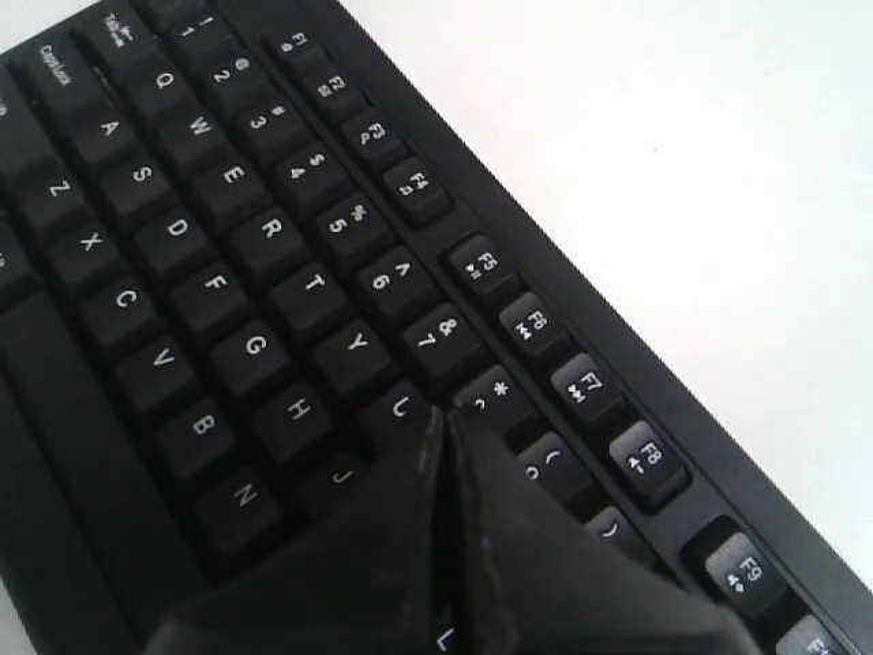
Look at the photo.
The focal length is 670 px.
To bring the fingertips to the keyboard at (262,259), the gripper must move 4.3 centimeters to the left, 2.6 centimeters up and 5.5 centimeters forward.
